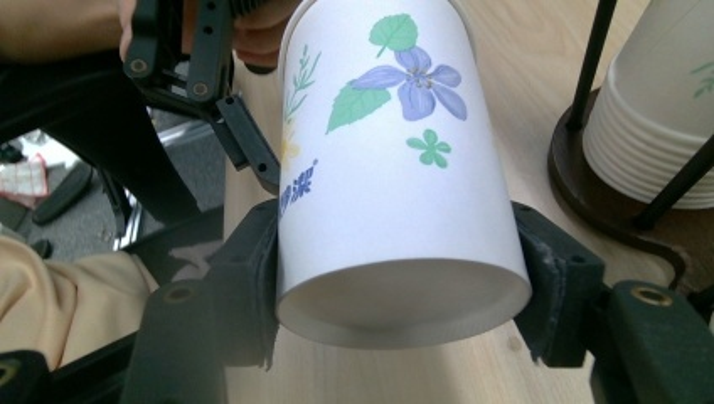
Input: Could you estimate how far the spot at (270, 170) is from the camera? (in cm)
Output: 12.5 cm
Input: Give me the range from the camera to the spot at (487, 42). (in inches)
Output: 10.7 in
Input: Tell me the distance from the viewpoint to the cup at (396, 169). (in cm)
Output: 5.9 cm
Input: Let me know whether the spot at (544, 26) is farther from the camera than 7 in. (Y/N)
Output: Y
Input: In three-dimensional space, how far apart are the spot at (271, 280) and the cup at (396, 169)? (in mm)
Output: 31 mm
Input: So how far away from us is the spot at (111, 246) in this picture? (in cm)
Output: 116.6 cm
